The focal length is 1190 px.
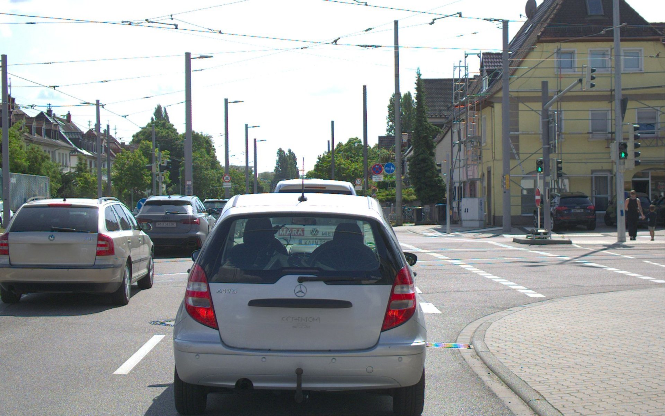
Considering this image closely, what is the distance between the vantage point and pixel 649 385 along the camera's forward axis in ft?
31.5

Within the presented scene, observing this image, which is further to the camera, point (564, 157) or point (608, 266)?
point (564, 157)

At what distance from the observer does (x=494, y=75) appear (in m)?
66.2

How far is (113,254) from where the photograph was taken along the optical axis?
1533 centimetres

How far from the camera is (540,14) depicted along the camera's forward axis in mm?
65506

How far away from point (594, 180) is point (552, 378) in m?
48.0

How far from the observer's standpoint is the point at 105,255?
15.3 metres

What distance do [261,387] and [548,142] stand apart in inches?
1997

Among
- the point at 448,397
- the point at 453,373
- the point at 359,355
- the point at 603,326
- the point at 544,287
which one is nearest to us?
the point at 359,355

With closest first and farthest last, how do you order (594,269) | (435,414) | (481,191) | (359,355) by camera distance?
(359,355) → (435,414) → (594,269) → (481,191)

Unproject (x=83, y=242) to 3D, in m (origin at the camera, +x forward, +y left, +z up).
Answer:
(15.10, 3.13, -0.49)

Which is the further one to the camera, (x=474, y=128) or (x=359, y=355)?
(x=474, y=128)

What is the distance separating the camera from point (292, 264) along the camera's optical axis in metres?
8.62

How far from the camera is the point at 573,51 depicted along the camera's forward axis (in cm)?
5684

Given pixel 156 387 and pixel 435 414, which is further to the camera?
pixel 156 387

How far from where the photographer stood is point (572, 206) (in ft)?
166

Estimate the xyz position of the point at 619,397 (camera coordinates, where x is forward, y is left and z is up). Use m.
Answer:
(9.14, -2.23, -1.48)

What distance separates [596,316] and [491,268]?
9.23 meters

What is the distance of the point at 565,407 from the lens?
8.90m

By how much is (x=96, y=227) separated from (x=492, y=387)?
7.48 meters

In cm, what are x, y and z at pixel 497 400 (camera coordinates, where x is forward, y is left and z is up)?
(927, -130, -152)

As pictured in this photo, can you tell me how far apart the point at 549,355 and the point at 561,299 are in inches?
269

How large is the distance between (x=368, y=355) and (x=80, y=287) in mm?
8229
